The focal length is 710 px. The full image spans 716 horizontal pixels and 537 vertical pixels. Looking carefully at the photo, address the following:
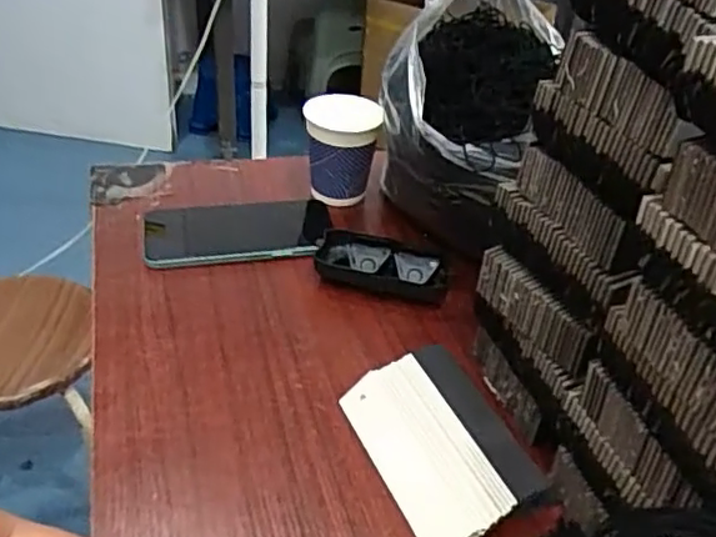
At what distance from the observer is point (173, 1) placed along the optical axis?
2.34 meters

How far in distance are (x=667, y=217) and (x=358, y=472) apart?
242 mm

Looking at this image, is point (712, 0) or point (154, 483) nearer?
point (712, 0)

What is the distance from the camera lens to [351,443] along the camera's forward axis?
45.5cm

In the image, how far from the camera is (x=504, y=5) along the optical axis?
0.62 m

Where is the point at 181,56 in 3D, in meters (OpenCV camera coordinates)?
(-0.635, -0.763, 2.514)

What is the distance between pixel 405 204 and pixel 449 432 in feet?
0.87

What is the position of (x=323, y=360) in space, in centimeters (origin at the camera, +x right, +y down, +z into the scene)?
(-2.5, 6.6, 51.3)

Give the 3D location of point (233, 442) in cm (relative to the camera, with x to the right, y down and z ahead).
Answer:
(-7.8, 10.9, 45.1)

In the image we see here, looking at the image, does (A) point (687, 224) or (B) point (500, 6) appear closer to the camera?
(A) point (687, 224)

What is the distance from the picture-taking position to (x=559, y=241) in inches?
16.19

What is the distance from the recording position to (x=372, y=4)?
2170 millimetres

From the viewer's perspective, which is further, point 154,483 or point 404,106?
point 404,106

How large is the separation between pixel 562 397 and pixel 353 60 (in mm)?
2071

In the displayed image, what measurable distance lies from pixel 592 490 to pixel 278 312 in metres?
0.26

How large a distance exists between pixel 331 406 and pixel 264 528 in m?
0.10

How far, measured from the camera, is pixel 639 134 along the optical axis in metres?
0.35

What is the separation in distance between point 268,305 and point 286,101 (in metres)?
2.15

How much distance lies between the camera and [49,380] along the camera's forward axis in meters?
1.05

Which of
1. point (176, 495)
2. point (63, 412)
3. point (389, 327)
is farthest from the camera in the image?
point (63, 412)

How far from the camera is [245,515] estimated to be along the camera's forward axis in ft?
1.35

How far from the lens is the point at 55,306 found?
1.17 m

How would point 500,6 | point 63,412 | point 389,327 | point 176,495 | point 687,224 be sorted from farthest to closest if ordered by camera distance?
point 63,412 > point 500,6 > point 389,327 > point 176,495 > point 687,224
